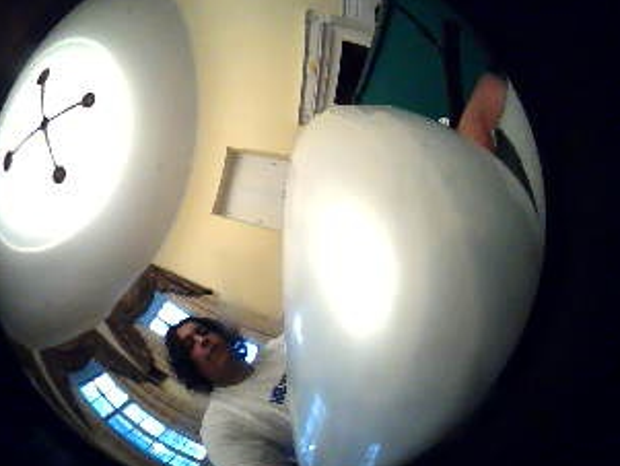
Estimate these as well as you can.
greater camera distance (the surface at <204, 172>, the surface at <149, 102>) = The surface at <204, 172>.
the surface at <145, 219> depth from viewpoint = 2.0 m.
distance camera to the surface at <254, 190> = 3.1 m.
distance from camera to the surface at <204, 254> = 2.6 m.
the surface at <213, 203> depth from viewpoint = 2.8 m.
